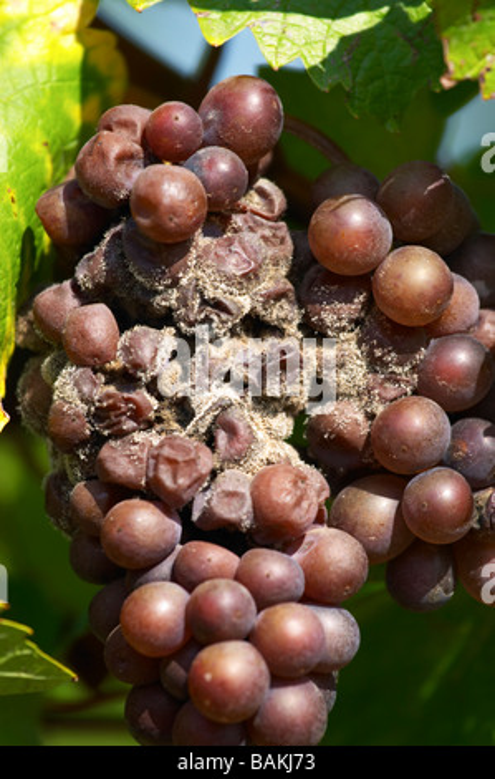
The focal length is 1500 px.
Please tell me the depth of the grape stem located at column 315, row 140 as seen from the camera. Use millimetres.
288 mm.
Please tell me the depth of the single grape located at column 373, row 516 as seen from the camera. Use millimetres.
254 mm.
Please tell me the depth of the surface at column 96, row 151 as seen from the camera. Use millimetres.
251 mm.
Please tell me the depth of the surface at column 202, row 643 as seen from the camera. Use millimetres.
236 mm.
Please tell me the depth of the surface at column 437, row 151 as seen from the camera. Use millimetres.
320 mm.
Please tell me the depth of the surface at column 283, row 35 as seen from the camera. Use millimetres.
269 mm.
